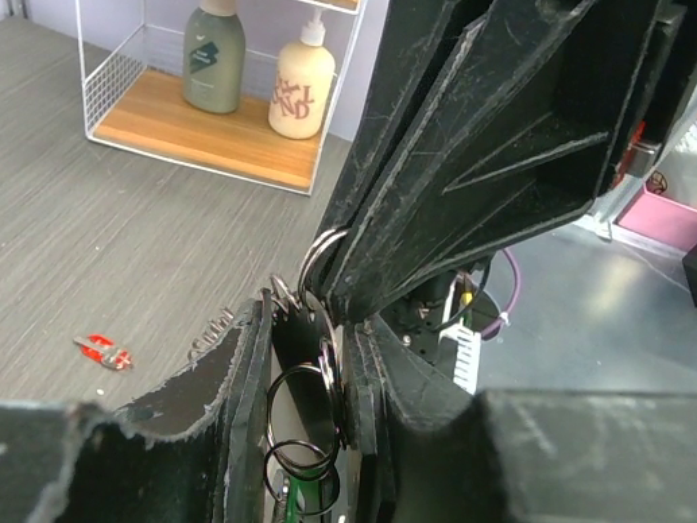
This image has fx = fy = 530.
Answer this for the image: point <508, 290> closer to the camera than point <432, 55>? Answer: no
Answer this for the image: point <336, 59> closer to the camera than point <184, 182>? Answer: no
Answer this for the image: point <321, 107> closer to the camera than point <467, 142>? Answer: no
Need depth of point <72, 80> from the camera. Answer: ~75.0 cm
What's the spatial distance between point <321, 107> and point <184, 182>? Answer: ~21.9 cm
